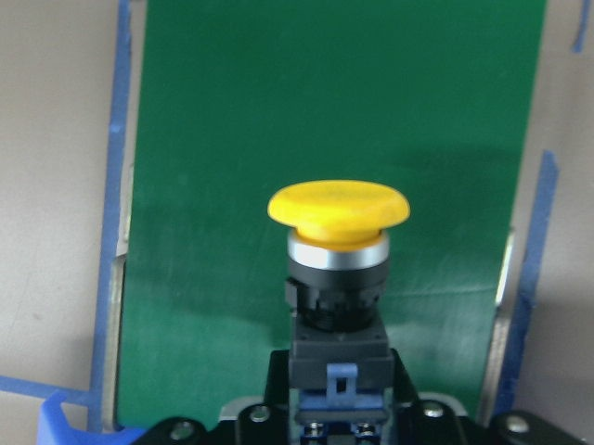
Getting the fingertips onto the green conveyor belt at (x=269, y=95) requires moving 25 mm to the left, 108 mm up and 26 mm forward.
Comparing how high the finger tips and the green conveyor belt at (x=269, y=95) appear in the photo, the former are lower.
